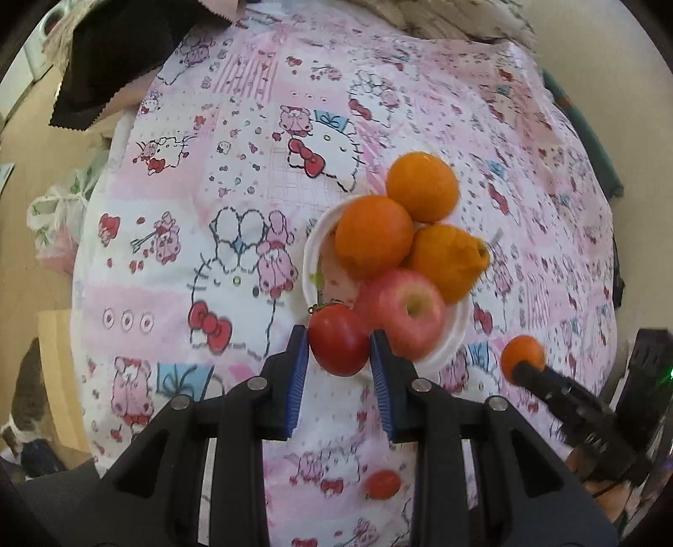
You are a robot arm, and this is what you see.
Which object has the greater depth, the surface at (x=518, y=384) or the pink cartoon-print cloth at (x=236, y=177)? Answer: the pink cartoon-print cloth at (x=236, y=177)
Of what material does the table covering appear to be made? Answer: The table covering appears to be made of fabric.
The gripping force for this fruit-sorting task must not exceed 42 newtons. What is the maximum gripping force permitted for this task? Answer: The maximum permitted gripping force is 42 newtons.
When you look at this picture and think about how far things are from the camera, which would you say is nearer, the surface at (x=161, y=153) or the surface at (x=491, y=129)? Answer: the surface at (x=161, y=153)
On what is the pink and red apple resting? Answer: The apple is resting on a white plate or shallow bowl.
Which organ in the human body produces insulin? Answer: The pancreas.
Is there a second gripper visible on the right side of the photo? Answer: Yes, there is.
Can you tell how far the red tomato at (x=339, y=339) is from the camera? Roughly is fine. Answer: 12 cm
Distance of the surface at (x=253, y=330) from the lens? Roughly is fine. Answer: 20 cm
